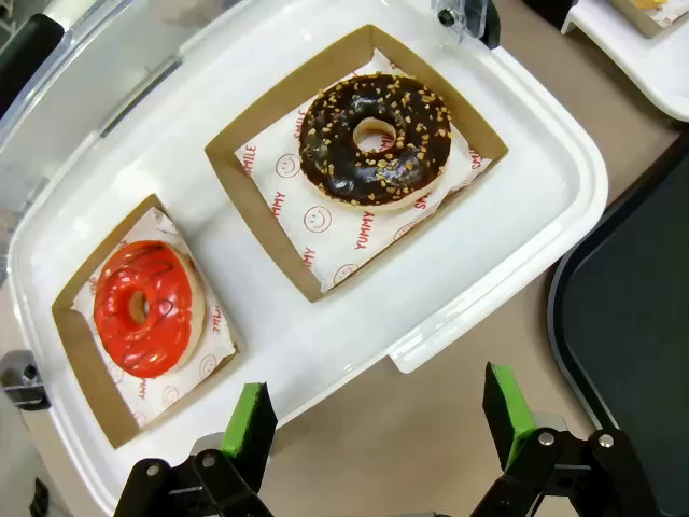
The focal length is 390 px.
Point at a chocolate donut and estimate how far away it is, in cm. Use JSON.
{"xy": [393, 105], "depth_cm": 21.3}
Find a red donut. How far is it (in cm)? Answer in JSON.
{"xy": [149, 307], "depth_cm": 23.2}
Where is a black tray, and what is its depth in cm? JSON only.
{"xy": [618, 298], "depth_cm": 21.2}
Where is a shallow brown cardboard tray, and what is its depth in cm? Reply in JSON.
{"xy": [350, 53], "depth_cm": 23.7}
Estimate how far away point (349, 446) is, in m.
0.24
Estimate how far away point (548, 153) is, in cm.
22.2
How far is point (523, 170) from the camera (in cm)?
22.8
